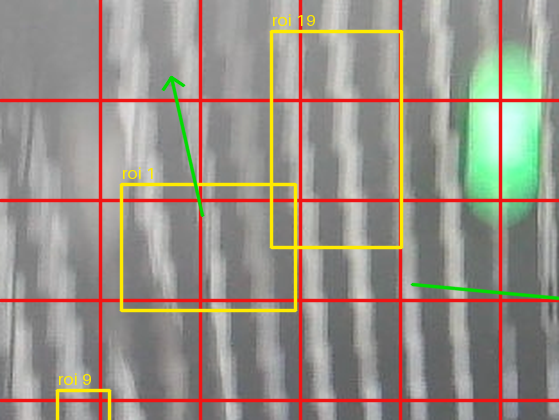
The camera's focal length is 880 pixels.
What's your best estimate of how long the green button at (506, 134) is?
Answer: 59mm.
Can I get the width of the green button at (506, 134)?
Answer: 24mm.
